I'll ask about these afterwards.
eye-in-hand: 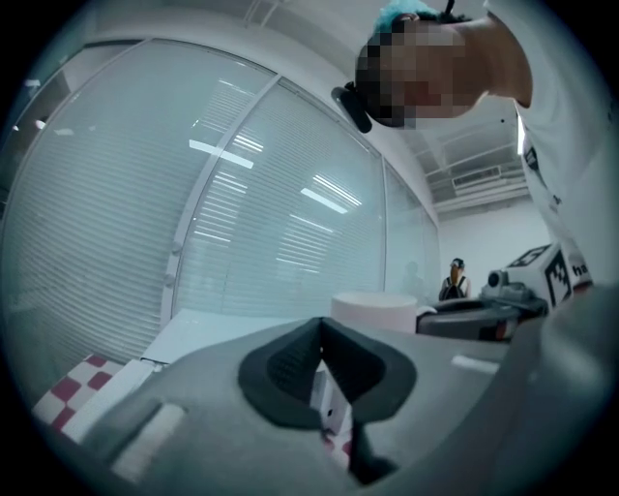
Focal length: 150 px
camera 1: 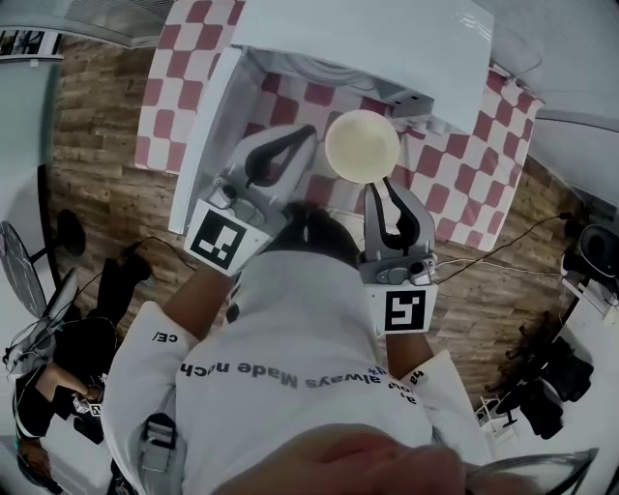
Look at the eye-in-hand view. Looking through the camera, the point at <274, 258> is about 555 millimeters away.
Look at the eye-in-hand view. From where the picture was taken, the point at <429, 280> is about 1929 millimeters away.
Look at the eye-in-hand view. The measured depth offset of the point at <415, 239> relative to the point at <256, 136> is 1069 millimeters.
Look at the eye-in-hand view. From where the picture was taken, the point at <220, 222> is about 445 millimeters away.
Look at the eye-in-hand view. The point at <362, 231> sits 945 millimeters from the camera.
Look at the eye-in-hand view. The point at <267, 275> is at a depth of 527 millimeters.
